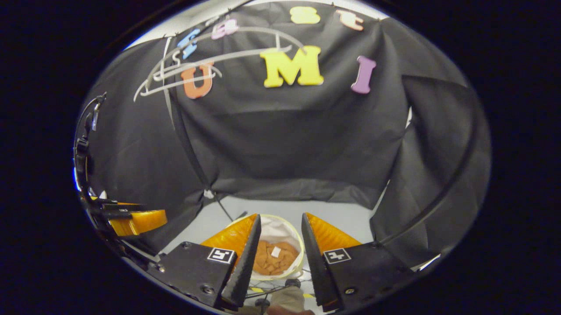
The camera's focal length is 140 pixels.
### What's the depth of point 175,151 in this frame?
Approximately 786 millimetres.

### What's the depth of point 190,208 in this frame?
Approximately 1118 millimetres.

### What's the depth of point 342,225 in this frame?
Approximately 1034 millimetres.

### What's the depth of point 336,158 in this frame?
Approximately 995 millimetres.

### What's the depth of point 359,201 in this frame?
Approximately 1150 millimetres.

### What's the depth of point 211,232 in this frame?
Approximately 1028 millimetres.

